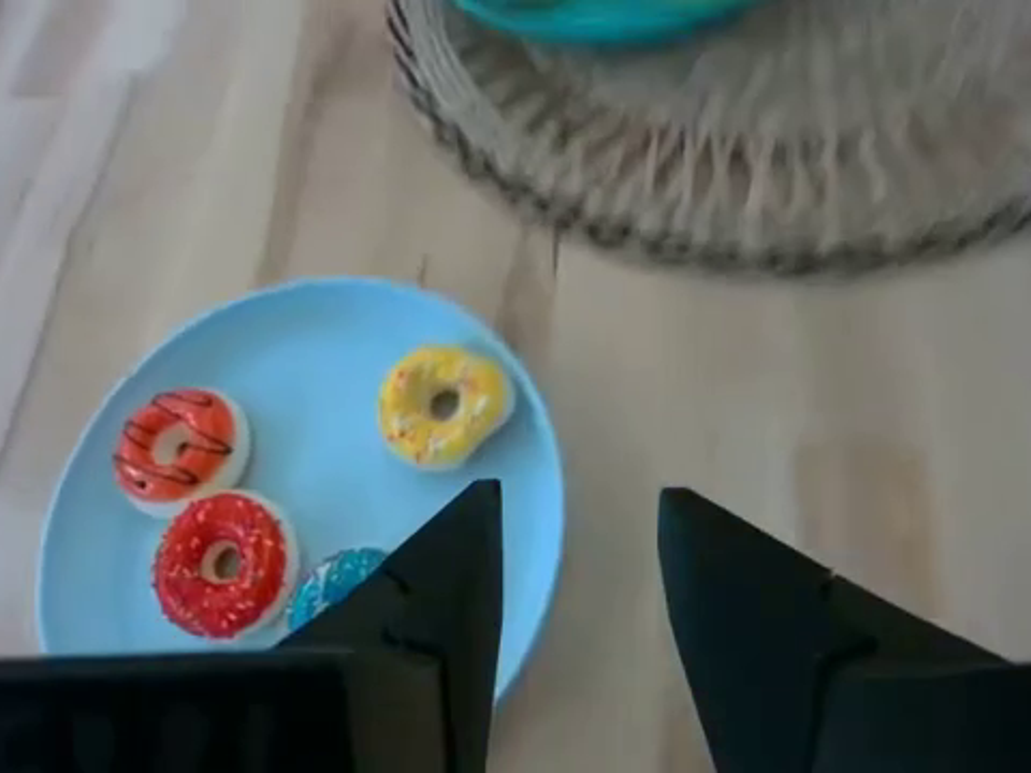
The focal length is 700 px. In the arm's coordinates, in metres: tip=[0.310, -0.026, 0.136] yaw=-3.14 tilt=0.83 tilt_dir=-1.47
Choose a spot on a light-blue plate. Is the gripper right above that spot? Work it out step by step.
Light-blue plate: at (89, 546)
Spot straight below the gripper: (604, 645)
Error right in the picture: about -0.186 m
Error up in the picture: about 0.034 m
Picture right, in the arm's axes = (cos(yaw), sin(yaw)) = (cos(-3.14), sin(-3.14)) = (-1.000, -0.002)
Picture up, in the arm's axes = (-sin(yaw), cos(yaw)) = (0.002, -1.000)
Move = error right * picture right + error up * picture up = -0.186 * (-1.000, -0.002) + 0.034 * (0.002, -1.000) = (0.186, -0.034) m
Target = tip + move = (0.310, -0.026) + (0.186, -0.034) = (0.496, -0.060) m
Length of the move = sqrt(0.186^2 + (-0.034)^2) = 0.189 m
Lined up (within 0.02 m)? 0.189 >= 0.02, so no
